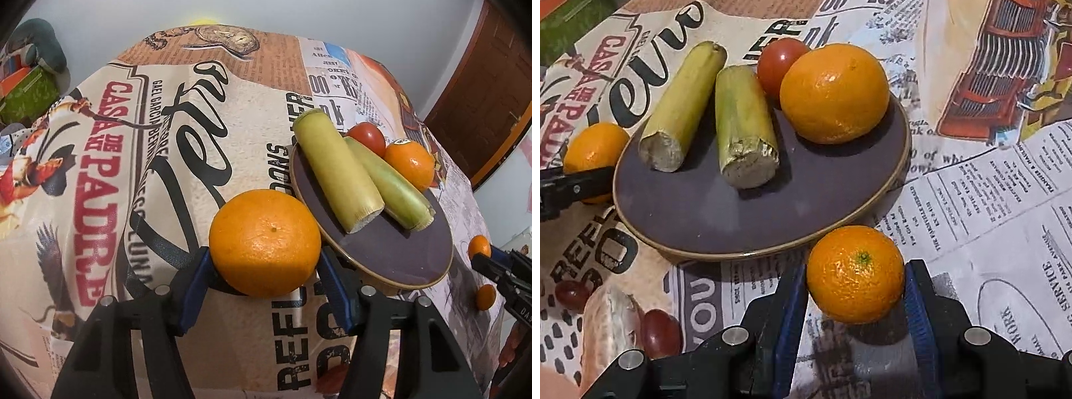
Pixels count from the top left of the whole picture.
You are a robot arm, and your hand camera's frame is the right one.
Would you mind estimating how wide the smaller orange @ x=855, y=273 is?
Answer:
3.3 centimeters
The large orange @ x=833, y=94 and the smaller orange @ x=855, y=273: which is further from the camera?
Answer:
the large orange
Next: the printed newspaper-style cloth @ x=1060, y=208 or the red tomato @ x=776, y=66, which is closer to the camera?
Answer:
the printed newspaper-style cloth
